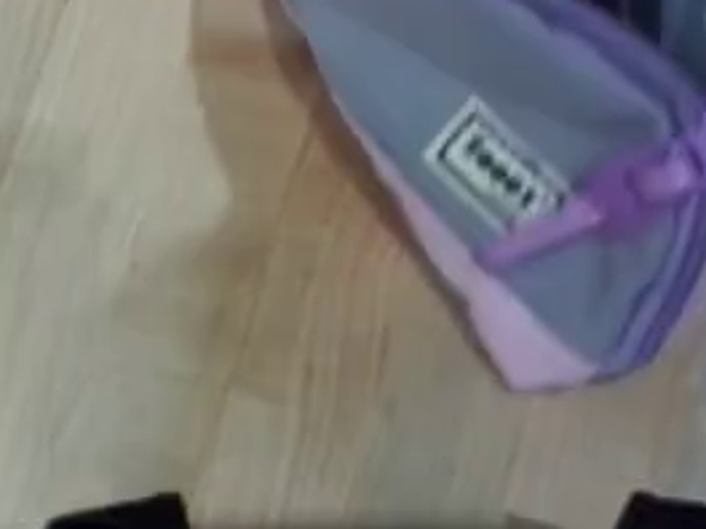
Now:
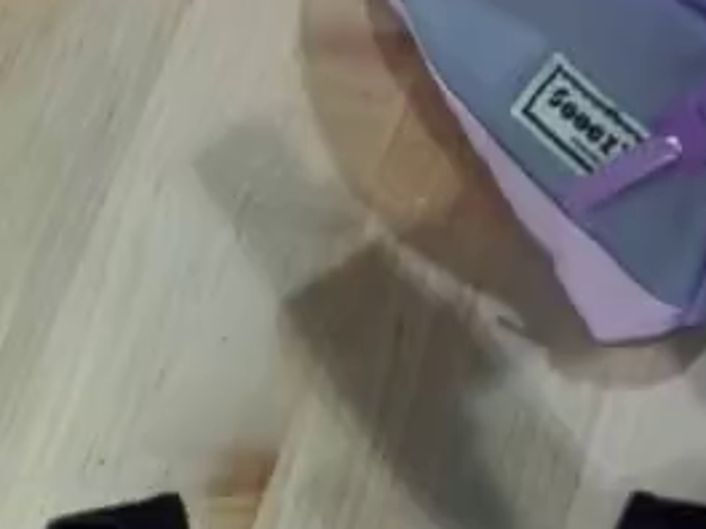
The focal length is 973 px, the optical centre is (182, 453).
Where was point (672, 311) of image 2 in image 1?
[592, 367]
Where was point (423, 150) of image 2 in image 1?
[328, 173]
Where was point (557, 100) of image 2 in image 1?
[473, 147]
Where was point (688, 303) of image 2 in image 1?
[608, 359]
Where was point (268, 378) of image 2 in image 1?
[171, 429]
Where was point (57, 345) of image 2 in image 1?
out of view
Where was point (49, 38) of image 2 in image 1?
out of view
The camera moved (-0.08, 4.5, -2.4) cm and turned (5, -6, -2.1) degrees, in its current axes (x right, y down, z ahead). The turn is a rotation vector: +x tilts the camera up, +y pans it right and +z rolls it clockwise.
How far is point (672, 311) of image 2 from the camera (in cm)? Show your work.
Same point in image 1: (592, 367)
Lens distortion: small
Without the rotation = (592, 367) rotated by (-5, 6, 2.1) degrees = (718, 468)
Disparity in y = 468 − 311 = 157 px
Pixels from centre = 468 − 453 = 15 px
Depth = (focal length × move down − pixels from centre × move ahead) ÷ disparity = (973 × 4.5 − 15 × (-2.4)) ÷ 157 = (4378.5 − (-36)) ÷ 157 = 4414.5 ÷ 157 = 28.1 cm
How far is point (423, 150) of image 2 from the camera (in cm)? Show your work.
Same point in image 1: (328, 173)
Lens distortion: small
Without the rotation = (328, 173) rotated by (-5, 6, 2.1) degrees = (439, 265)
Disparity in y = 265 − 150 = 115 px
Pixels from centre = 265 − 453 = -188 px
Depth = (focal length × move down − pixels from centre × move ahead) ÷ disparity = (973 × 4.5 − (-188) × (-2.4)) ÷ 115 = (4378.5 − 451.2) ÷ 115 = 3927.3 ÷ 115 = 34.2 cm
